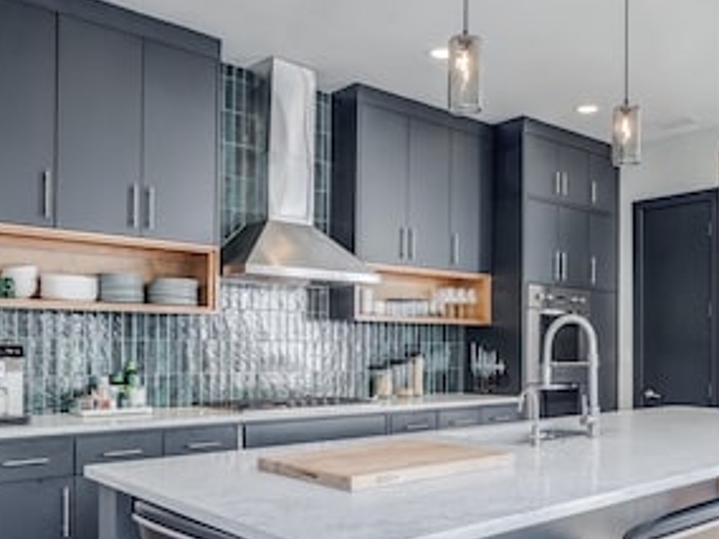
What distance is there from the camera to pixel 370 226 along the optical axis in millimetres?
4999

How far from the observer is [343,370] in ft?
16.8

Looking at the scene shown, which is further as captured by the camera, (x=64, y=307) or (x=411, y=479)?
(x=64, y=307)

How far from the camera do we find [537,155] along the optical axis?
18.4ft

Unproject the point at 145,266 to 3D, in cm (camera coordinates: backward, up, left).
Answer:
(-444, 0, 110)

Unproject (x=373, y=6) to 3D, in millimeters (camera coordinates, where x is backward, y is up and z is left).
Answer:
(-3898, 1210, -87)

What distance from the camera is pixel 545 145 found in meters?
5.66

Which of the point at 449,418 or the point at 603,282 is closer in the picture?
the point at 449,418

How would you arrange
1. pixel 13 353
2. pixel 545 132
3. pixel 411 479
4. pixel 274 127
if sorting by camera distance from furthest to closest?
pixel 545 132
pixel 274 127
pixel 13 353
pixel 411 479

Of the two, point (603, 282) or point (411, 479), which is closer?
point (411, 479)

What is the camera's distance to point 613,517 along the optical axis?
7.68 ft

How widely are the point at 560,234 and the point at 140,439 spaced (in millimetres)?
3317

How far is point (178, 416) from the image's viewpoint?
386 centimetres

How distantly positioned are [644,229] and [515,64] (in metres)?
2.09

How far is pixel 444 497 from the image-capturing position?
1723mm

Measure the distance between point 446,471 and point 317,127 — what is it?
139 inches

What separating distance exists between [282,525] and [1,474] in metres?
2.18

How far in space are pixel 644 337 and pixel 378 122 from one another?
2.62 meters

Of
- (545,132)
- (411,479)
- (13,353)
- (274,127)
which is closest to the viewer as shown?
(411,479)

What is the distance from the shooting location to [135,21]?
161 inches

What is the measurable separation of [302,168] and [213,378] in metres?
1.31

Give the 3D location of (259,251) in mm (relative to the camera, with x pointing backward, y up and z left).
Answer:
(-4330, 79, 501)

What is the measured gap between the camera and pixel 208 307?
4.30m
